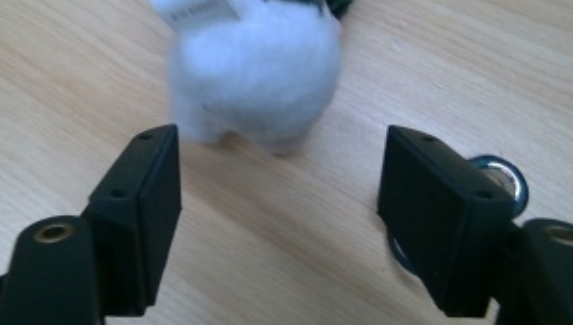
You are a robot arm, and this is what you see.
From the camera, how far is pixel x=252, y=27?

It's about 10.3 cm away.

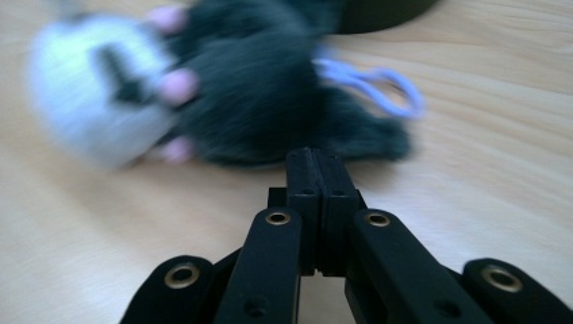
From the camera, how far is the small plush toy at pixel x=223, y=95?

It's about 9.8 cm away.

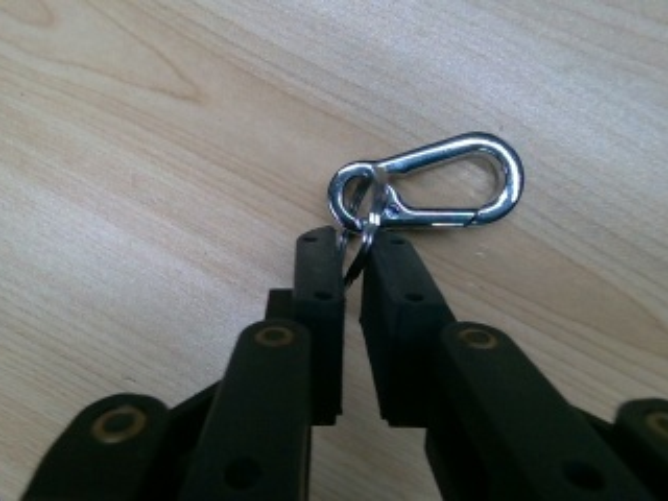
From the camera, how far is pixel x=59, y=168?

It's about 12.4 cm away.

